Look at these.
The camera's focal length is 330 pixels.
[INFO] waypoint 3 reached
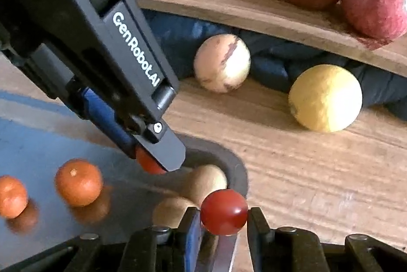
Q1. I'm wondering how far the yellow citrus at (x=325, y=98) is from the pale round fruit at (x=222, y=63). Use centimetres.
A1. 9

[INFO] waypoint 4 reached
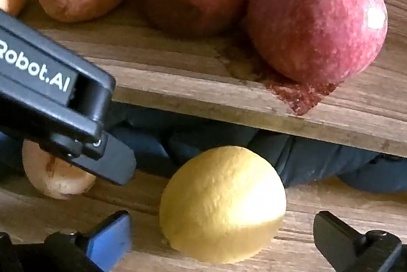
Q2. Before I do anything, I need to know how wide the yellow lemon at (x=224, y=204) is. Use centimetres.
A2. 6

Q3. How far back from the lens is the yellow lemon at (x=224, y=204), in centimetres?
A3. 14

